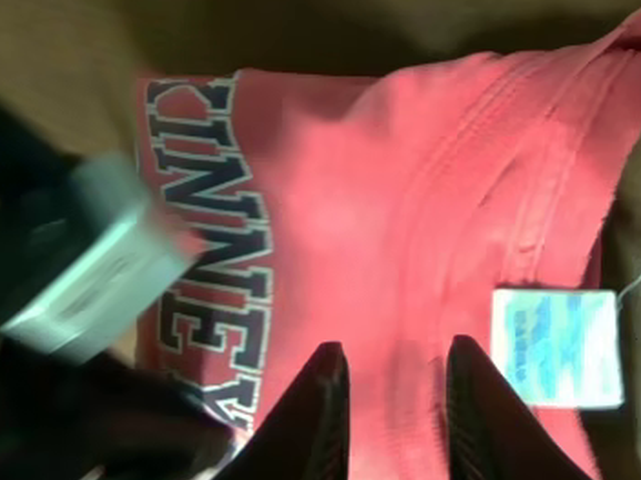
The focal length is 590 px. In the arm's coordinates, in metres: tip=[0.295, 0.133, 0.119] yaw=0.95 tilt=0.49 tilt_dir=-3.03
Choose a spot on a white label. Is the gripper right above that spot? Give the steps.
White label: pixel (554, 326)
Where the gripper would land: (489, 274)
Offset right in the picture ≈ 0.020 m
Offset up in the picture ≈ -0.012 m
Picture right, in the arm's axes = (cos(yaw), sin(yaw)) = (cos(0.95), sin(0.95)) = (0.582, 0.813)
Picture up, in the arm's axes = (-sin(yaw), cos(yaw)) = (-0.813, 0.582)
Move = offset right × picture right + offset up × picture up = 0.020 × (0.582, 0.813) + (-0.012) × (-0.813, 0.582) = (0.021, 0.009) m
Goal = tip + move = (0.295, 0.133) + (0.021, 0.009) = (0.316, 0.142) m
Distance to move = √(0.021² + 0.009²) = 0.023 m
Lined up (within 0.02 m)? 0.023 ≥ 0.02, so no
